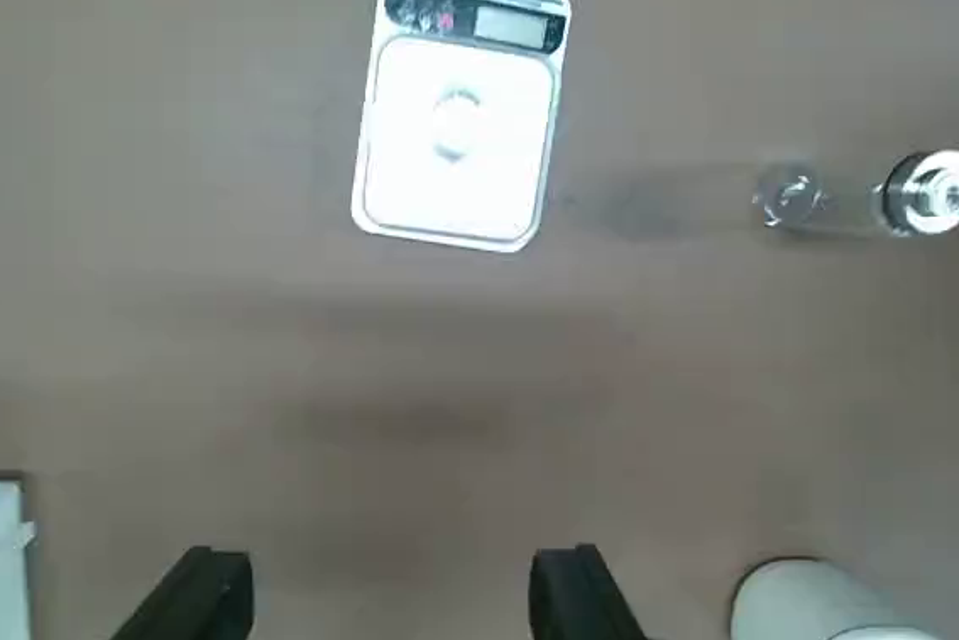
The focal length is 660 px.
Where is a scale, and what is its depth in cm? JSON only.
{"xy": [469, 41], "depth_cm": 50.0}
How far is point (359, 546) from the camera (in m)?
0.611
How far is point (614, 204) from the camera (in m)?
0.560
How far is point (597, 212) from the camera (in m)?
0.560
